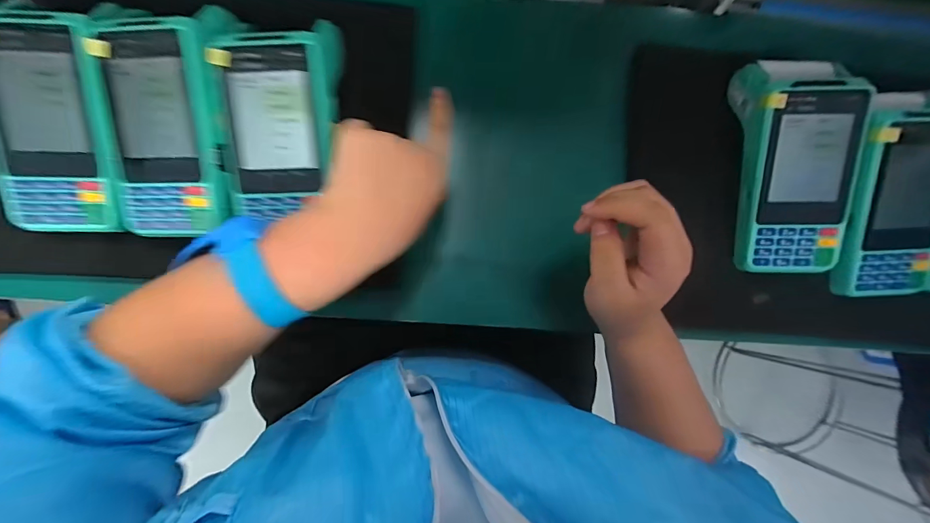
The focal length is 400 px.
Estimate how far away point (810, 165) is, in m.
0.295
